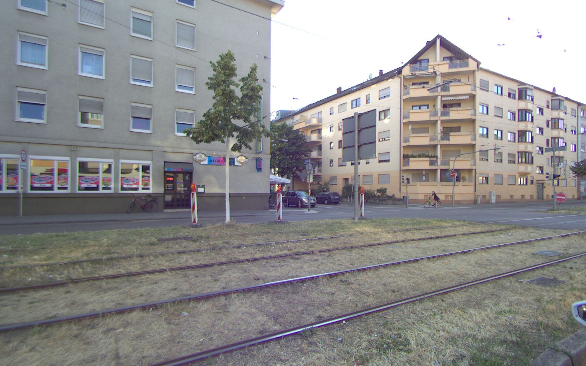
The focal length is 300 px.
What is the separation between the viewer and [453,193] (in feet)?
114

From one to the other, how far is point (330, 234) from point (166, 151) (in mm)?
13868

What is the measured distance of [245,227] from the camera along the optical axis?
978 centimetres

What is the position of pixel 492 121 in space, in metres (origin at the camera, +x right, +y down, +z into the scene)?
(25.18, -7.78, 38.32)

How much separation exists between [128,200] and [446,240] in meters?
16.9

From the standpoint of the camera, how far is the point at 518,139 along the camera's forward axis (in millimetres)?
40906

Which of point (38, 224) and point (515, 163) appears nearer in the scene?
point (38, 224)

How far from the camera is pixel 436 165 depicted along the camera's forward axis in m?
35.2

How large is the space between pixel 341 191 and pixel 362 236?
3372 cm

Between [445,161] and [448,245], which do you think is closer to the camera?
[448,245]

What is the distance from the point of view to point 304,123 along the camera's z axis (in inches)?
2094

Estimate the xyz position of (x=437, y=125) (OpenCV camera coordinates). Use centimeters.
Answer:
(1668, -673, 3528)

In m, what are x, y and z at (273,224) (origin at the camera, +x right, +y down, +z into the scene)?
(-0.80, 1.34, 10.74)

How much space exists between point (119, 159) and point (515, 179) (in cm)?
4656

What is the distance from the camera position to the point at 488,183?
37784 millimetres

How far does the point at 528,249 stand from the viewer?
6.90m

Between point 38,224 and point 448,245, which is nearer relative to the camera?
point 448,245

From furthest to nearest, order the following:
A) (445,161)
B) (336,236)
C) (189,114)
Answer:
(445,161) > (189,114) > (336,236)

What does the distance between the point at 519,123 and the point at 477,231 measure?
133 ft

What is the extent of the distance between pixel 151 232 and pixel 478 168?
38.9m

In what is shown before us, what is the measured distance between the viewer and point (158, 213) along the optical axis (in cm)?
1634

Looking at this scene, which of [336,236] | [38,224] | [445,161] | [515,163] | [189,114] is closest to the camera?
[336,236]

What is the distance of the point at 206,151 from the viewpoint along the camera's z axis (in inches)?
785
